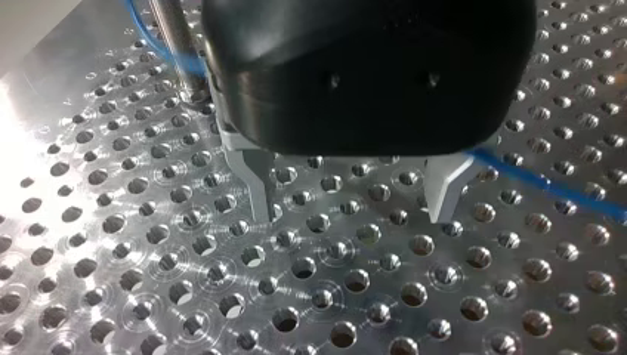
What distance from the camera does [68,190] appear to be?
195 millimetres

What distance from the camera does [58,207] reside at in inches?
7.45

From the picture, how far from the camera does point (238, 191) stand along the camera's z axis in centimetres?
18.8

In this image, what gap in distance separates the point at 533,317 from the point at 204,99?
0.17 meters

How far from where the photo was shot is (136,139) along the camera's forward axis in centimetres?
21.0

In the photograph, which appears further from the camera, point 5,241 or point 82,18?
point 82,18

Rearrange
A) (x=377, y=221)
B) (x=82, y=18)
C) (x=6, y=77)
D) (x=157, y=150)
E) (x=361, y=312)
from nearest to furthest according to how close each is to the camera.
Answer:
(x=361, y=312) < (x=377, y=221) < (x=157, y=150) < (x=6, y=77) < (x=82, y=18)

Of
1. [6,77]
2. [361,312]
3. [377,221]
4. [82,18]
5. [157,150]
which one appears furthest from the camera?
[82,18]

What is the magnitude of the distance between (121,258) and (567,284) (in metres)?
0.16

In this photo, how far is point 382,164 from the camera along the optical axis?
7.52 inches

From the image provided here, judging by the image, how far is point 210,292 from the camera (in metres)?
0.16

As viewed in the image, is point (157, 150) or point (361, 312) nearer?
point (361, 312)

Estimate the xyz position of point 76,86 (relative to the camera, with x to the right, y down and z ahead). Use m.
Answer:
(-0.126, -0.055, 0.235)

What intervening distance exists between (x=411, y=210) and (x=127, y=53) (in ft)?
0.59

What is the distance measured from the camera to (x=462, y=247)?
0.17 m

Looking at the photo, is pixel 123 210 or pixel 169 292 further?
pixel 123 210

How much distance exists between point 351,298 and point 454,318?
0.04 m

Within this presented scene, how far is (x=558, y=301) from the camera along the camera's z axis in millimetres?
152

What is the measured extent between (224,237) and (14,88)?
6.19 inches

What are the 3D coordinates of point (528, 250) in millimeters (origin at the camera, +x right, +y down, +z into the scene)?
(76, 22, 164)

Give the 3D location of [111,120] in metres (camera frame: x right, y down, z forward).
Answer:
(-0.100, -0.034, 0.218)

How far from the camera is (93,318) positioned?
159 millimetres

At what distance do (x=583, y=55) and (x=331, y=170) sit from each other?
14.3 centimetres
